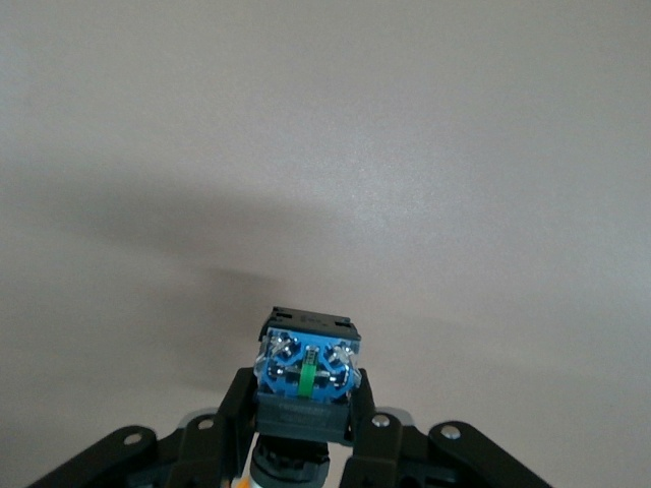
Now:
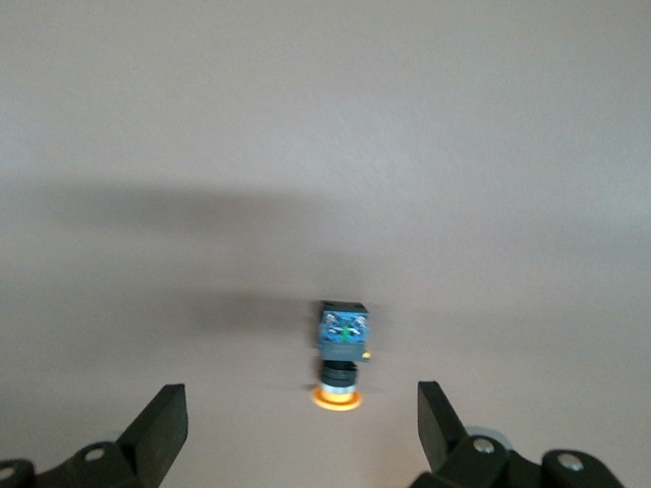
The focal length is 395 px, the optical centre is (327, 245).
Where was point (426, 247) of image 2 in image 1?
[468, 262]
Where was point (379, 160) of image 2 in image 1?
[434, 145]
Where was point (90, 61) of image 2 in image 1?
out of view
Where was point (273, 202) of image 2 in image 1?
[297, 170]
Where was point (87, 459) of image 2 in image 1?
on the gripper
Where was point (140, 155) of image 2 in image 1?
[148, 77]
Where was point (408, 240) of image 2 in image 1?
[449, 249]
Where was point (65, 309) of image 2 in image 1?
[10, 250]
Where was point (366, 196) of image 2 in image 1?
[410, 186]
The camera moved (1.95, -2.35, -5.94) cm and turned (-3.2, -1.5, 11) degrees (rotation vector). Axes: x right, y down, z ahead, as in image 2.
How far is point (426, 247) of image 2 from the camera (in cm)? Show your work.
In image 1: (468, 262)
Lens distortion: small
Without the rotation = (468, 262) rotated by (3.2, 1.5, -11) degrees = (478, 212)
Parallax in x = 478 − 426 = 52 px
Pixels from centre = 478 − 327 = 151 px
Depth = (focal length × move right − pixels from centre × move ahead) / parallax = (395 × 1.95 − 151 × (-5.94)) / 52 = (770.25 − (-896.94)) / 52 = 1667.19 / 52 = 32.1 cm
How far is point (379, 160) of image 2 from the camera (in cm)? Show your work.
In image 1: (434, 145)
Lens distortion: small
Without the rotation = (434, 145) rotated by (3.2, 1.5, -11) degrees = (423, 100)
Parallax in y = 100 − 160 = -60 px
Pixels from centre = 100 − 245 = -145 px
Depth = (focal length × move down − pixels from centre × move ahead) / parallax = (395 × (-2.35) − (-145) × (-5.94)) / (-60) = (-928.25 − 861.3) / (-60) = -1789.55 / (-60) = 29.8 cm
